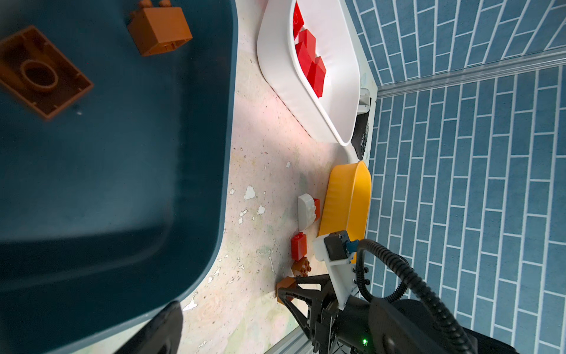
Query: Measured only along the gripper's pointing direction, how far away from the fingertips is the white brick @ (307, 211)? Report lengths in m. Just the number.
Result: 0.256
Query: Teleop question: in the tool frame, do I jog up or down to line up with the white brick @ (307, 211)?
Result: down
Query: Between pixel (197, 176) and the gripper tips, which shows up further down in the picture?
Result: the gripper tips
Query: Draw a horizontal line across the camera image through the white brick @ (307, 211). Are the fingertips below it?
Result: yes
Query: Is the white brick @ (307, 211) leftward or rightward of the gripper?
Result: right
